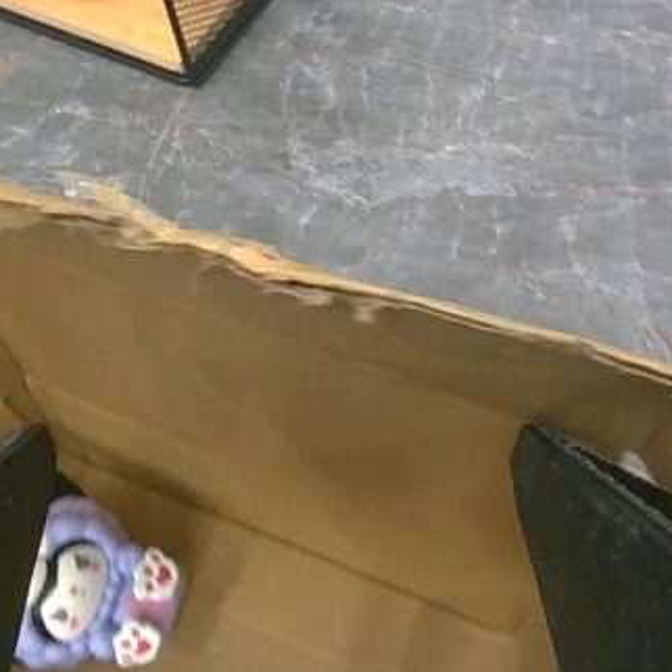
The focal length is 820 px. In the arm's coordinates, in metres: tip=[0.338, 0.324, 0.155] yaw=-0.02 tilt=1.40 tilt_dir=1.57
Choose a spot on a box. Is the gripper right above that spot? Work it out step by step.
Box: at (307, 643)
Going straight down, the gripper lands at: (339, 608)
Offset right in the image ≈ -0.011 m
Offset up in the image ≈ -0.010 m
Image right, in the arm's axes = (cos(yaw), sin(yaw)) = (cos(-0.02), sin(-0.02)) = (1.000, -0.020)
Image up, in the arm's axes = (-sin(yaw), cos(yaw)) = (0.020, 1.000)
Move = offset right × image right + offset up × image up = -0.011 × (1.000, -0.020) + (-0.010) × (0.020, 1.000) = (-0.011, -0.010) m
Target = tip + move = (0.338, 0.324) + (-0.011, -0.010) = (0.327, 0.314) m
Length of the move = √((-0.011)² + (-0.010)²) = 0.015 m
Lined up (within 0.02 m)? 0.015 < 0.02, so yes
